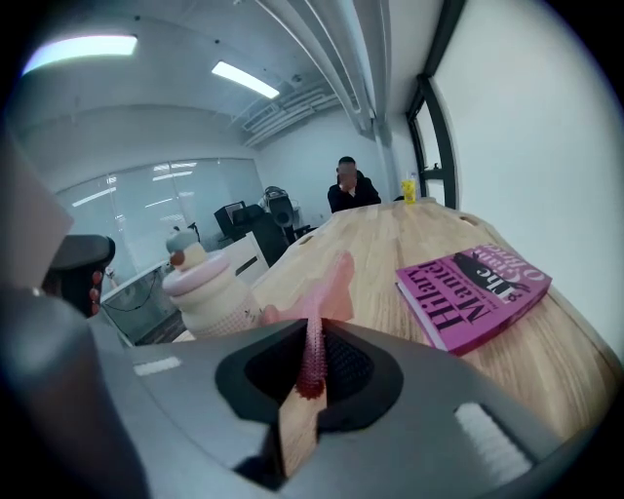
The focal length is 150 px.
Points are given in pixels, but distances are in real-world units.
the spot at pixel [380, 121] ↔ the spot at pixel [302, 152] distance - 1.86 m.
the spot at pixel [199, 306] range from camera - 0.09 m.
range the spot at pixel [193, 215] to the spot at pixel [203, 239] - 0.47 m.
